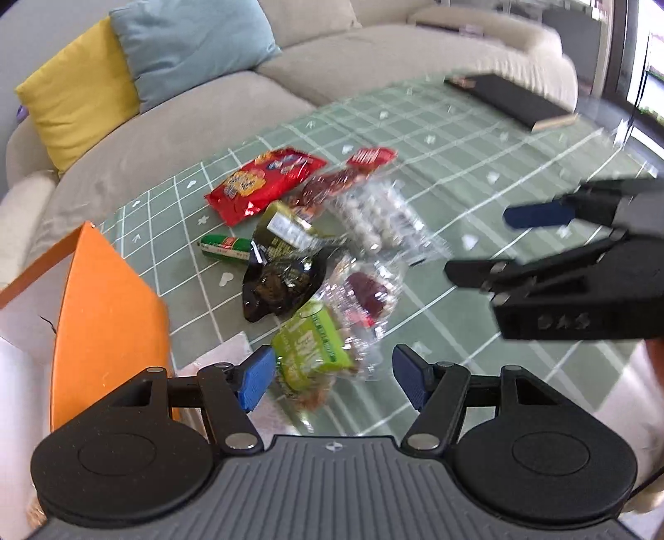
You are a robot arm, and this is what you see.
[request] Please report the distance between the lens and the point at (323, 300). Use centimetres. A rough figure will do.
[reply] 18
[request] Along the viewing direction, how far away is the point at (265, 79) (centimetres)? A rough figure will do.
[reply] 63
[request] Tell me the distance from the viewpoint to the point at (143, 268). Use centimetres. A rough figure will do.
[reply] 30
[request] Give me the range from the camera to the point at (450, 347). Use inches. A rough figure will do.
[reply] 8
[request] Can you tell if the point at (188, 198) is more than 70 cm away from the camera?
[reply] nope
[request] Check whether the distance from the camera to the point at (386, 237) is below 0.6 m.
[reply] yep
